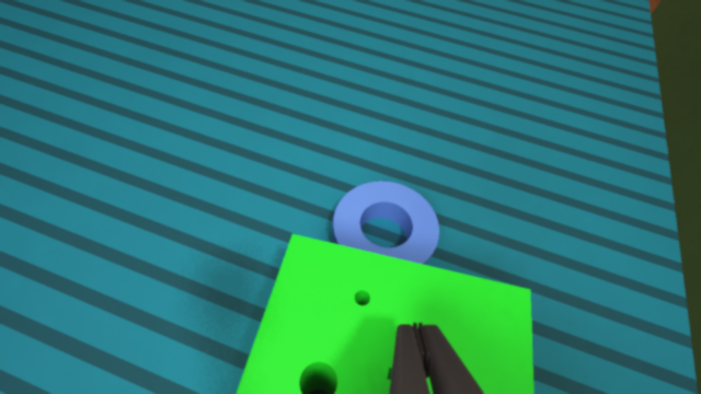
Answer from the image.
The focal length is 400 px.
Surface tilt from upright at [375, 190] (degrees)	90
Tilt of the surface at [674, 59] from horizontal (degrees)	90
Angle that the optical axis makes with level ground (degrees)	56
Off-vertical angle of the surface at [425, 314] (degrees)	90
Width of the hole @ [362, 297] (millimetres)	7
